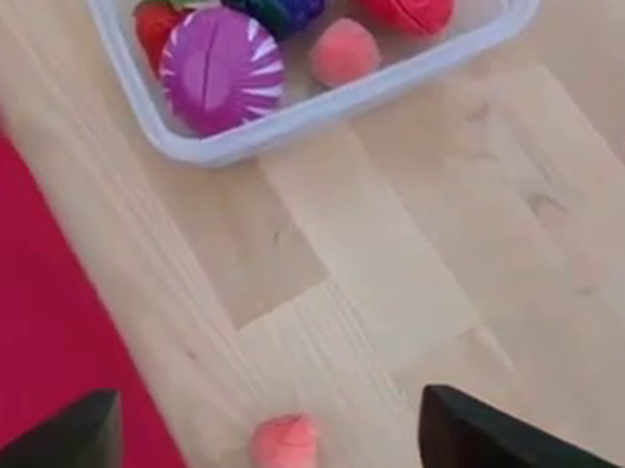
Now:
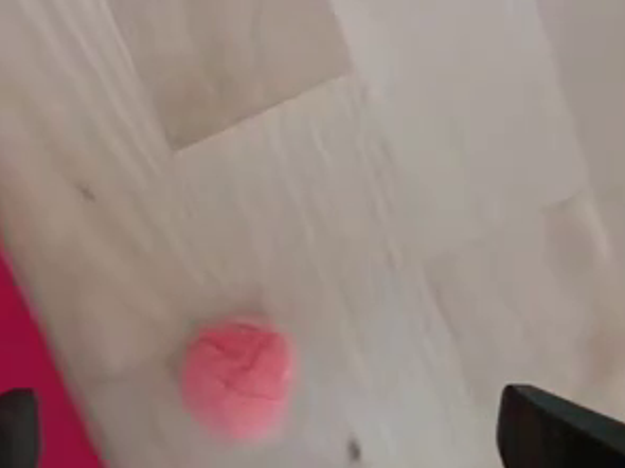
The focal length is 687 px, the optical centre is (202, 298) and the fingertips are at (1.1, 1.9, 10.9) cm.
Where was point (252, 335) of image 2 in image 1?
[292, 426]
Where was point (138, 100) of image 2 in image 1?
[216, 305]
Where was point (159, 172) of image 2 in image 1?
[231, 341]
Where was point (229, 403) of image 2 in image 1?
out of view
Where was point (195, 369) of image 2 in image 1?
[260, 451]
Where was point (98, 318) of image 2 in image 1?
[203, 428]
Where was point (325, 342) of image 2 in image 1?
[338, 428]
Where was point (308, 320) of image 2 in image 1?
[326, 416]
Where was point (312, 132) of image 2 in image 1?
[312, 311]
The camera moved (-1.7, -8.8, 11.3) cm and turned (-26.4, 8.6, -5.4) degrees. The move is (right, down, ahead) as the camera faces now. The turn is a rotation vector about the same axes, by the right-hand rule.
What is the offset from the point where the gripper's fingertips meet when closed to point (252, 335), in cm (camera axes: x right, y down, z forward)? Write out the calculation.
Match in image 1: (292, 426)
Lens distortion: small
Without the rotation = (292, 426) rotated by (26.4, -8.6, 5.4) degrees = (190, 106)
Disparity in y = 106 - 335 = -229 px
Pixels from centre = 106 - 298 = -192 px
Depth = (focal length × move down - pixels from centre × move ahead) / disparity = (687 × (-8.8) - (-192) × 11.3) / (-229) = (-6045.6 - (-2169.6)) / (-229) = -3876 / (-229) = 16.9 cm
Right of the camera = (x - centre x) × depth / focal length = (252 - 202) × 16.9 / 687 = 1.2 cm
Down from the camera = (y - centre y) × depth / focal length = (335 - 298) × 16.9 / 687 = 0.9 cm
From the fingertips = (right, down, depth) - fingertips = (1.2, 0.9, 16.9) - (1.1, 1.9, 10.9) = (0.1, -1.0, 6.0) cm
Between the fingers? no
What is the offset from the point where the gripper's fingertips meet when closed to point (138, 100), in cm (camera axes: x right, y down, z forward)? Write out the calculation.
Match in image 1: (216, 305)
Lens distortion: small
Without the rotation = (216, 305) rotated by (26.4, -8.6, 5.4) degrees = (122, -40)
Disparity in y = -40 - 100 = -140 px
Pixels from centre = -40 - 298 = -338 px
Depth = (focal length × move down - pixels from centre × move ahead) / disparity = (687 × (-8.8) - (-338) × 11.3) / (-140) = (-6045.6 - (-3819.4)) / (-140) = -2226.2 / (-140) = 15.9 cm
Right of the camera = (x - centre x) × depth / focal length = (138 - 202) × 15.9 / 687 = -1.5 cm
Down from the camera = (y - centre y) × depth / focal length = (100 - 298) × 15.9 / 687 = -4.6 cm
From the fingertips = (right, down, depth) - fingertips = (-1.5, -4.6, 15.9) - (1.1, 1.9, 10.9) = (-2.6, -6.5, 5.0) cm
Between the fingers? no
